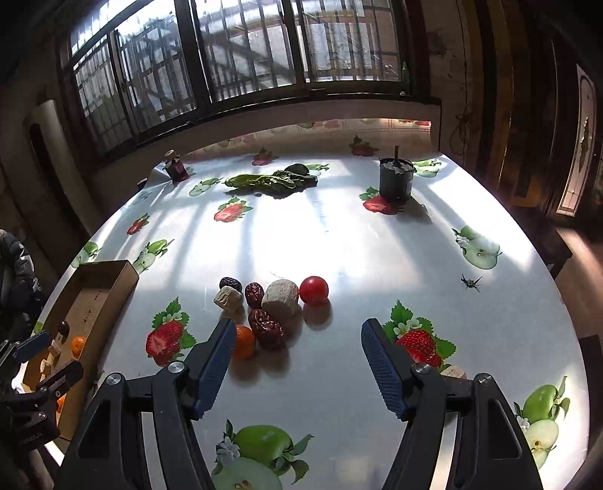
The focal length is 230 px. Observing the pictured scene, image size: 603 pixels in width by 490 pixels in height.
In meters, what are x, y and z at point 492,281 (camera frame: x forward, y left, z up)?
(0.205, -0.235, -0.026)

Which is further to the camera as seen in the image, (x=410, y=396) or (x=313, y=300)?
(x=313, y=300)

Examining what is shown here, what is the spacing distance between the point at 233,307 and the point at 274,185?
26.8 cm

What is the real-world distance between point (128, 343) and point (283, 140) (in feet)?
1.954

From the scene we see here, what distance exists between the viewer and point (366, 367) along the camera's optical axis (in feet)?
0.592

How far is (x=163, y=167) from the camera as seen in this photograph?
25.75 inches

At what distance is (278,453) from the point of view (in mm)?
136

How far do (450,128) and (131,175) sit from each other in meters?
2.179

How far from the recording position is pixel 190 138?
117.1 cm

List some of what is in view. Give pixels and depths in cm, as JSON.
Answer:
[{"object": "orange mandarin", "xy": [244, 341], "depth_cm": 19.2}, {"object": "red tomato", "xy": [314, 288], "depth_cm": 22.4}]

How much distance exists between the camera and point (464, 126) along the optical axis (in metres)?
0.911

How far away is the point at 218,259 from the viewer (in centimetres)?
31.3

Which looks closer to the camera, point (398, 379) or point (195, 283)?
point (398, 379)

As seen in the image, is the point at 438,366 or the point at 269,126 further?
the point at 269,126

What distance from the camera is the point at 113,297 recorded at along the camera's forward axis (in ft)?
0.827

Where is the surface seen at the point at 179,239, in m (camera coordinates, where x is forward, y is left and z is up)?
(0.369, 0.209, 0.036)

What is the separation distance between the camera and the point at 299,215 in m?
0.360

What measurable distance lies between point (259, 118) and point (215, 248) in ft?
3.496
